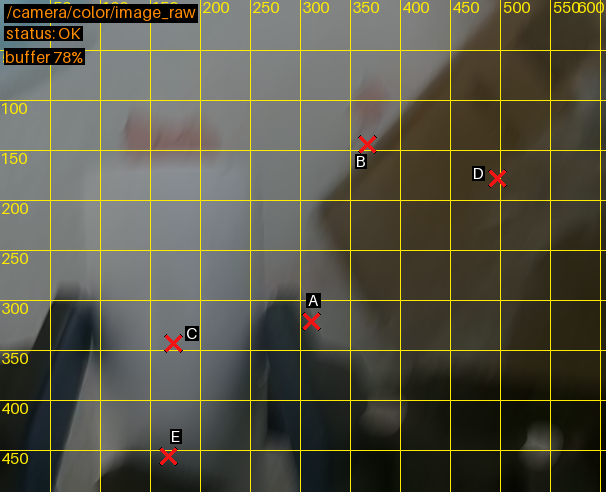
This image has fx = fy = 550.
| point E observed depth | 11cm |
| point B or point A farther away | Point B |
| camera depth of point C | 11cm |
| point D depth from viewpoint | 23cm |
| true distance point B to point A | 16cm |
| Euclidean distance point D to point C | 17cm |
